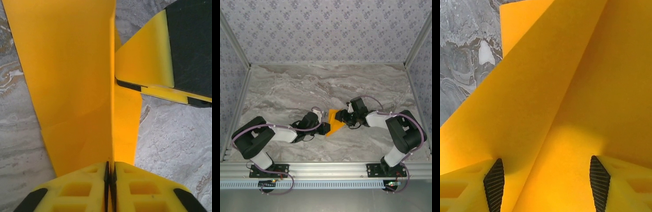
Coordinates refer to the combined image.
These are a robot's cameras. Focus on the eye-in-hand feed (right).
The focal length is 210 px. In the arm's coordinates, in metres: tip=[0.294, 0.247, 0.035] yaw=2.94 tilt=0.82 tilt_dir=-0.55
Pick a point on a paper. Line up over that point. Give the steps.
Paper: pixel (624, 77)
Spot straight below the gripper: (569, 153)
Error right in the picture ≈ 0.026 m
Error up in the picture ≈ 0.040 m
Picture right, in the arm's axes = (cos(yaw), sin(yaw)) = (cos(2.94), sin(2.94)) = (-0.980, 0.200)
Picture up, in the arm's axes = (-sin(yaw), cos(yaw)) = (-0.200, -0.980)
Move = error right * picture right + error up * picture up = 0.026 * (-0.980, 0.200) + 0.040 * (-0.200, -0.980) = (-0.033, -0.034) m
Goal = tip + move = (0.294, 0.247) + (-0.033, -0.034) = (0.261, 0.213) m
Length of the move = sqrt((-0.033)^2 + (-0.034)^2) = 0.047 m
Already lined up (within 0.02 m)? 0.047 >= 0.02, so no
